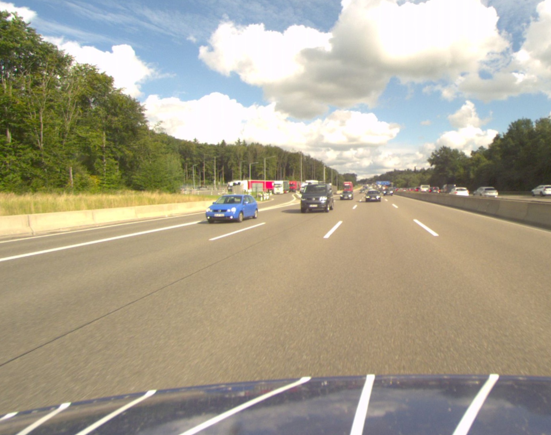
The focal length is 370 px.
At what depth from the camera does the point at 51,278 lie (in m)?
9.08

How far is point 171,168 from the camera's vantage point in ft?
240

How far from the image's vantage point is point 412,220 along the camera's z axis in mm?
17022

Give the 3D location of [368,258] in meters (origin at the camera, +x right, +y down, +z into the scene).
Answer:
(2.27, 0.98, 8.48)

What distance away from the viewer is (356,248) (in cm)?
1001

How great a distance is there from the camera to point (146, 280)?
26.4ft

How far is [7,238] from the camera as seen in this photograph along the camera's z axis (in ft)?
56.5

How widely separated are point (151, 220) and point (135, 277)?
17249 millimetres

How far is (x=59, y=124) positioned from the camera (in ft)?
214

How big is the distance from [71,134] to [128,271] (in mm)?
62612

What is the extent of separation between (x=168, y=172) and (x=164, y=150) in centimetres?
413

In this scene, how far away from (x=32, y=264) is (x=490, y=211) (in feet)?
60.0

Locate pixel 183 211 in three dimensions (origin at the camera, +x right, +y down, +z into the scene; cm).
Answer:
(-640, -57, 3074)

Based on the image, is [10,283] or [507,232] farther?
[507,232]

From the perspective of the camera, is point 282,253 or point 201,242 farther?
point 201,242

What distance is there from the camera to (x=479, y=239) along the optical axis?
1003 cm

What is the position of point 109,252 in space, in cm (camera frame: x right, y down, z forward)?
(-448, 97, 1230)

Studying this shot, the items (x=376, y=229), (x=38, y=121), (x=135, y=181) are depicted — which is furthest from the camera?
(x=135, y=181)

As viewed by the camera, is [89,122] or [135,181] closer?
[89,122]

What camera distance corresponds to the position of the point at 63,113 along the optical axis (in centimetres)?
6792

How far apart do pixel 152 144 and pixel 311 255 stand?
67.3m

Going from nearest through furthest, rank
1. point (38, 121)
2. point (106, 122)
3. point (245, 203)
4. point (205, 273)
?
point (205, 273) < point (245, 203) < point (38, 121) < point (106, 122)

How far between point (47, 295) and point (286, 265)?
4.09m
